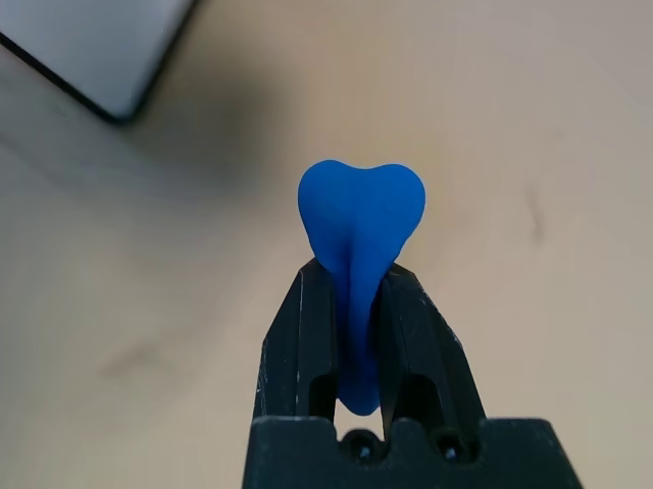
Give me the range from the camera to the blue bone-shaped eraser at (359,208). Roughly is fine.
The camera is 11 centimetres from the blue bone-shaped eraser at (359,208).
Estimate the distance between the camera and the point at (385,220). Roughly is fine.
Around 11 centimetres.
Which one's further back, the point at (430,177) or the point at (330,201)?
The point at (430,177) sits farther back.
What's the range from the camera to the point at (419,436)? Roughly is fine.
Close to 6 centimetres.
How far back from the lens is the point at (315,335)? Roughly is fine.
Somewhere near 9 centimetres.
